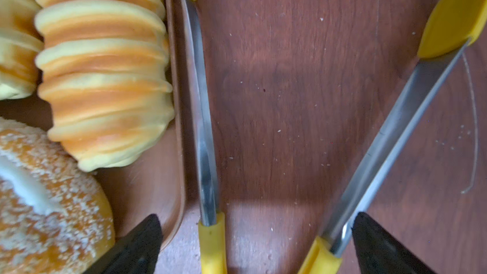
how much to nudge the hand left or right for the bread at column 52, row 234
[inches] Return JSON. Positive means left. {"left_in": 3.7}
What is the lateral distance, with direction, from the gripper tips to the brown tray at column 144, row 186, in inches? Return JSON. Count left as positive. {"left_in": 3.1}
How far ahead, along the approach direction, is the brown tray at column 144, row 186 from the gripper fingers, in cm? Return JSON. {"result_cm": 3.5}
